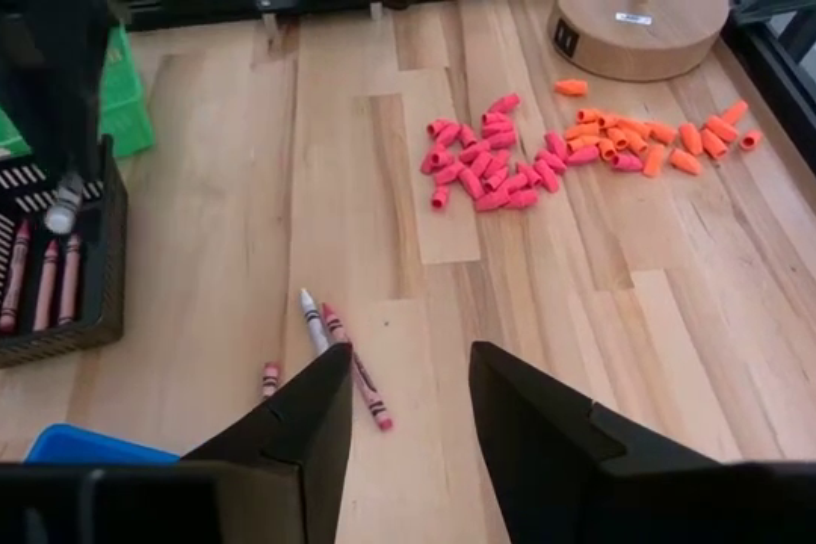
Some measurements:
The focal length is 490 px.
Where does the blue basket located at x=68, y=445 sit relative to the end effector, in its frame, along all three axes? Give it in meters.

0.161 left, 0.110 down and 0.103 forward

how much left or right till im lined up with the magenta crayon located at x=21, y=239
Give it in meters.

0.271 left

To get my fingers lined up with the pink crayon located at x=334, y=325, which way and how far do I move sideways? Give it in meters.

0.033 left

Exercise: find the lateral displacement from the fingertips to the black basket located at x=2, y=191. Give it in meters.

0.282 left

What is the depth gap between the gripper fingertips and the magenta crayon located at x=21, y=239, along the approach direction only? Give it in meters. Number only.

0.255

